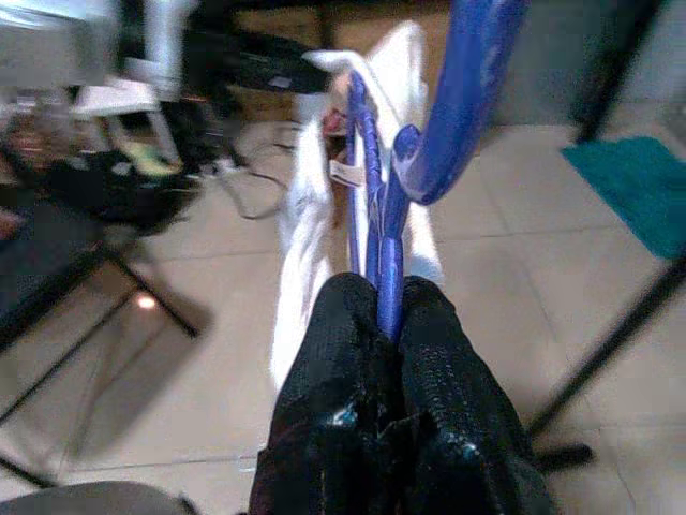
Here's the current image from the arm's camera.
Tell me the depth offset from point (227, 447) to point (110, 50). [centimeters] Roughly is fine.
-64 cm
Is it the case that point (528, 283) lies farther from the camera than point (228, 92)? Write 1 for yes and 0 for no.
1
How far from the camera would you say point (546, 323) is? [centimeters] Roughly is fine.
98 cm
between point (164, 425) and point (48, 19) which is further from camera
point (164, 425)
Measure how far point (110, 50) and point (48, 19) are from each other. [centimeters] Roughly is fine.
3 cm
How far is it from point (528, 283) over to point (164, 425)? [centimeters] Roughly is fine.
89 cm
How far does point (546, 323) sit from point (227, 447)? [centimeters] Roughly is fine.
74 cm
